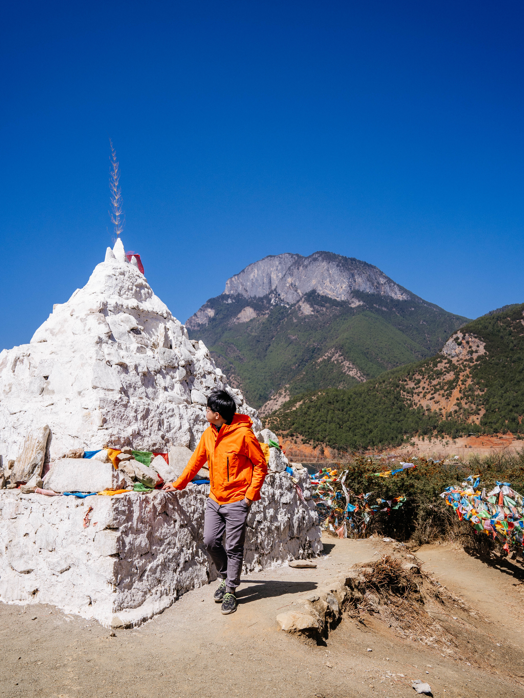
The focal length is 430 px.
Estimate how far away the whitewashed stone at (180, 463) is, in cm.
428.1
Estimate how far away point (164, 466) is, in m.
4.031
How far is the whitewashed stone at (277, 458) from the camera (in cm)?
544.5
